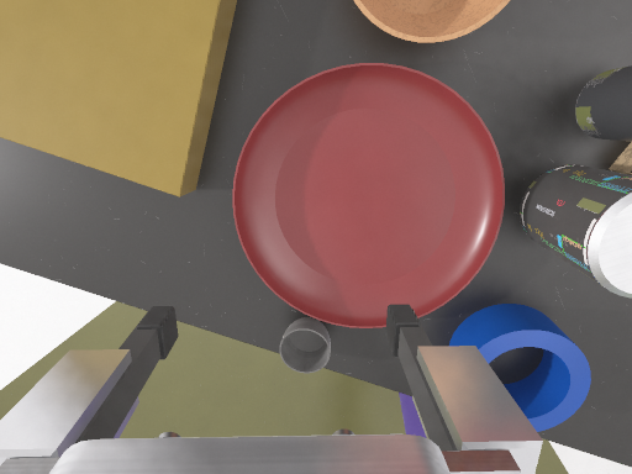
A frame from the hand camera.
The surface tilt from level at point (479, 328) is 90 deg.
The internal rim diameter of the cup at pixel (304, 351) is 46 millimeters.
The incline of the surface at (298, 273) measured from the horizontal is 25 deg.
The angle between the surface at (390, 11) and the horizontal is 56 deg.
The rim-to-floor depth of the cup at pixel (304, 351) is 28 millimeters.
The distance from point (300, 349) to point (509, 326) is 198 millimeters.
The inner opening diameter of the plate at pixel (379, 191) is 224 millimeters.
